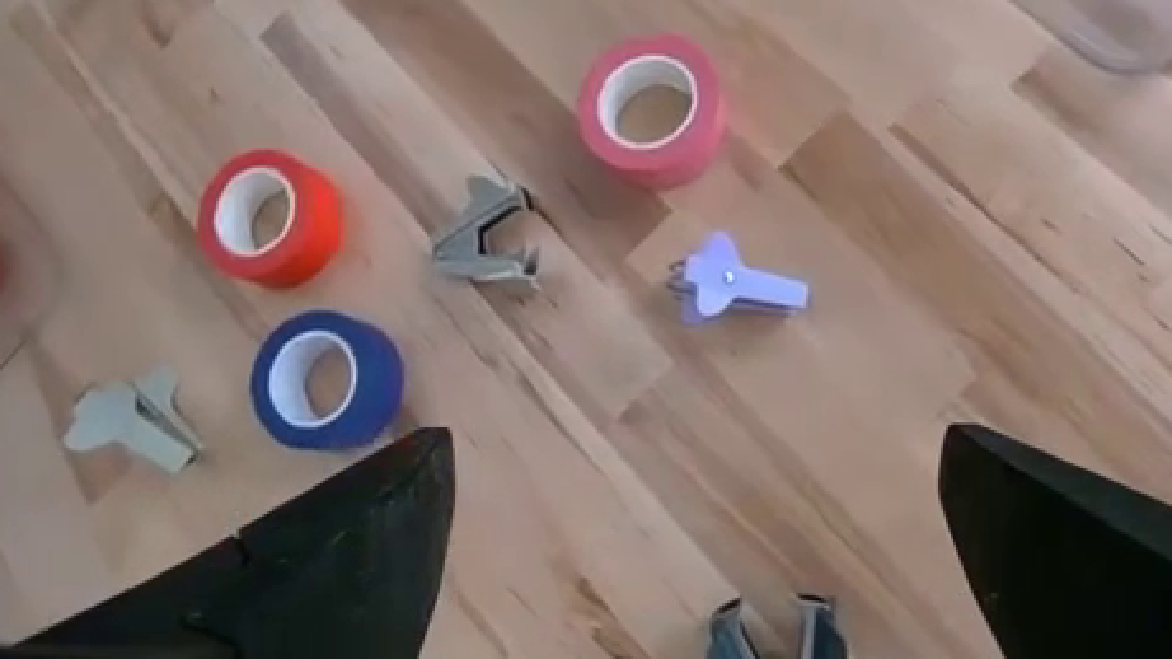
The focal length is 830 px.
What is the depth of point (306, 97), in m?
0.419
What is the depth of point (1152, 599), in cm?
7.0
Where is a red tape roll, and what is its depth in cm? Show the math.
Location: (664, 59)
Edge pixels: (650, 39), (650, 187)
Span in the image = 187 − 39 = 148 px
True span ≈ 6.5 cm
Distance from the camera = focal length × true span / span in the image = 830 × 6.5 / 148 = 36.5 cm
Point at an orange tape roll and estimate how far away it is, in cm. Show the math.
Location: (265, 174)
Edge pixels: (199, 218), (341, 218)
Span in the image = 341 − 199 = 142 px
True span ≈ 6.7 cm
Distance from the camera = focal length × true span / span in the image = 830 × 6.7 / 142 = 39.2 cm
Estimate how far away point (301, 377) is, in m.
0.378
